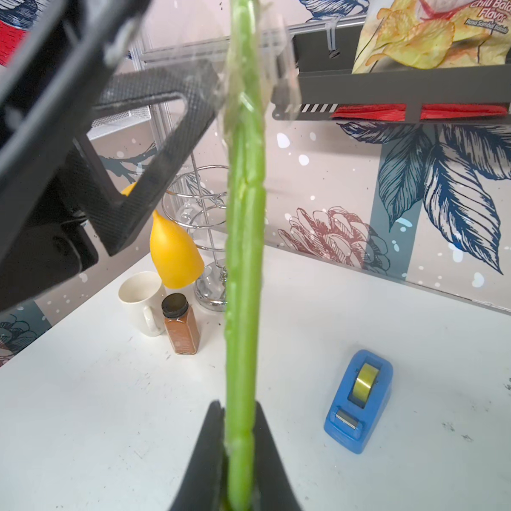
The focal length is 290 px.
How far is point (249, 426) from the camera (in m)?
0.065
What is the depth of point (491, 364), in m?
0.433
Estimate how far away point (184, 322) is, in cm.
47.3
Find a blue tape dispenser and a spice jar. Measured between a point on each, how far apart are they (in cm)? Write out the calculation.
Blue tape dispenser: at (363, 394), depth: about 37.9 cm
Spice jar: at (178, 313), depth: about 46.8 cm
Gap across the image: about 27.5 cm
Depth gap = 46.8 - 37.9 = 8.9 cm
Total distance = sqrt(gap across the image^2 + depth gap^2) = sqrt(27.5^2 + 8.9^2) = 28.9 cm
